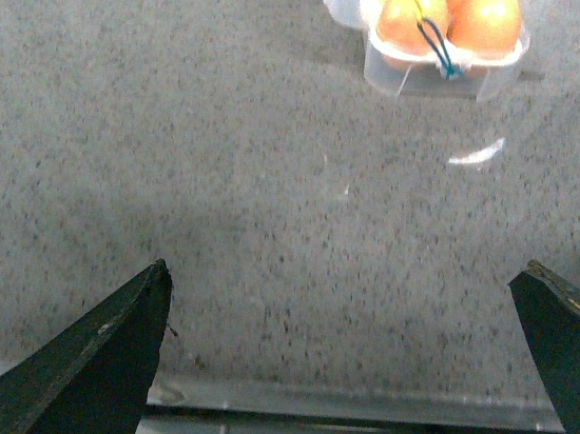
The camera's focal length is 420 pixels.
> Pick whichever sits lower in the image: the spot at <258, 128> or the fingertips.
The fingertips
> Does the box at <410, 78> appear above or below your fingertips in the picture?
Above
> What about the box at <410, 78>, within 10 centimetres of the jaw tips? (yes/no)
No
